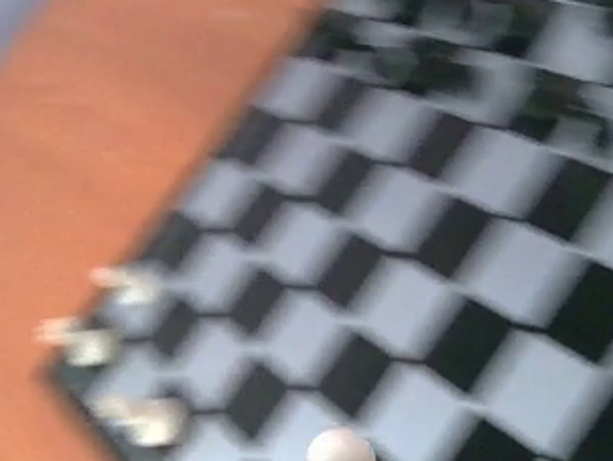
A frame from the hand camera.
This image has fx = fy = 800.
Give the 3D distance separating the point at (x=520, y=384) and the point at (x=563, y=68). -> They're about 5.1 in apart.
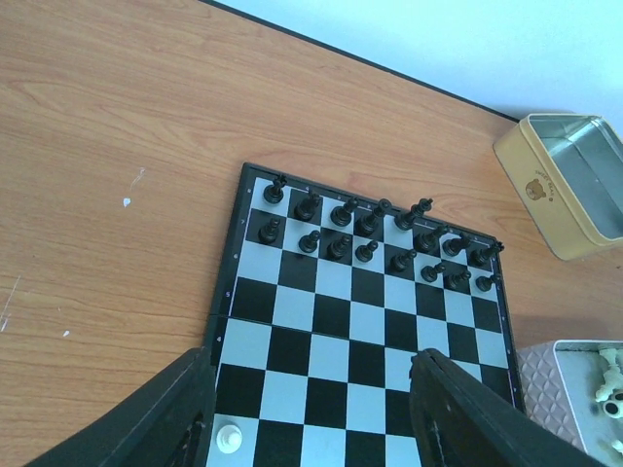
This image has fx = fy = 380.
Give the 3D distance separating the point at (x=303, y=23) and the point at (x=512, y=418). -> They're about 20.9 in apart.
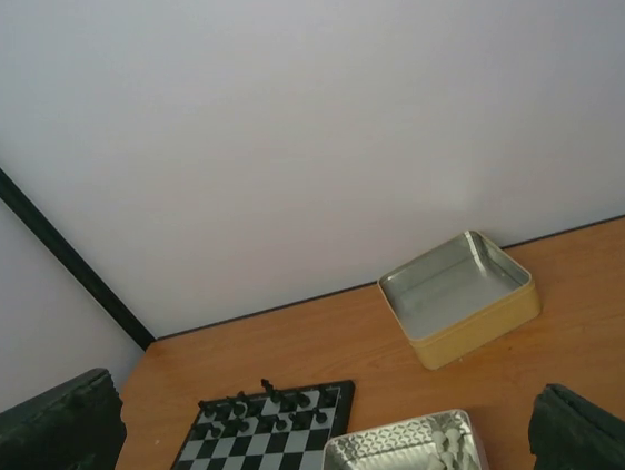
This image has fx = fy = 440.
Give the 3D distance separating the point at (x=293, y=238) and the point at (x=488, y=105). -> They're about 16.1 in apart.
